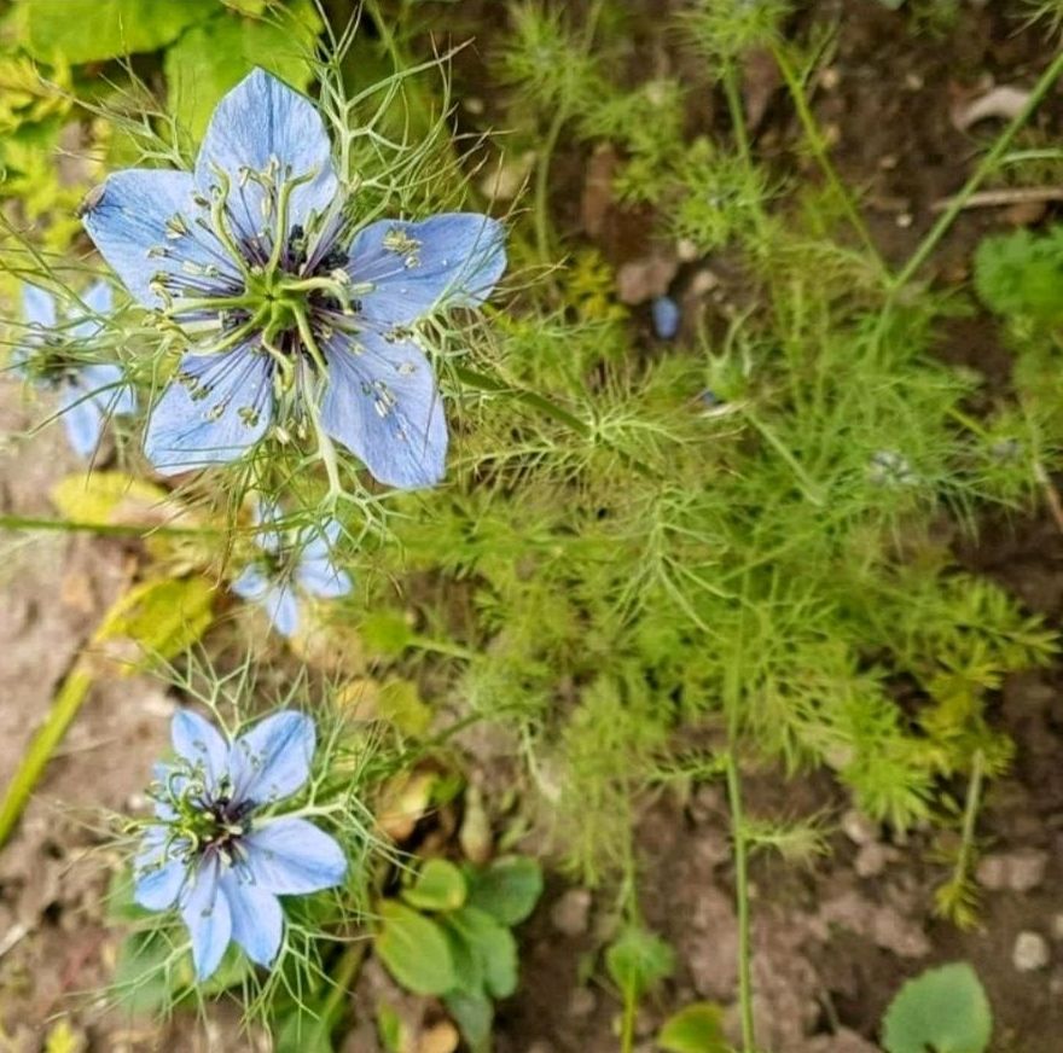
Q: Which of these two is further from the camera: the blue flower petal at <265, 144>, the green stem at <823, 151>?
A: green stem
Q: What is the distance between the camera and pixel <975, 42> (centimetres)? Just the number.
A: 30.0
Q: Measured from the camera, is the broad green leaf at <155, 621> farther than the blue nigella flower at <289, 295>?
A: Yes
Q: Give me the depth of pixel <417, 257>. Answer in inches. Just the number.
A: 8.3
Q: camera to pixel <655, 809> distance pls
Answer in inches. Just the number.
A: 11.9
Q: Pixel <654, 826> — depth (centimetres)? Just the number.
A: 30.2
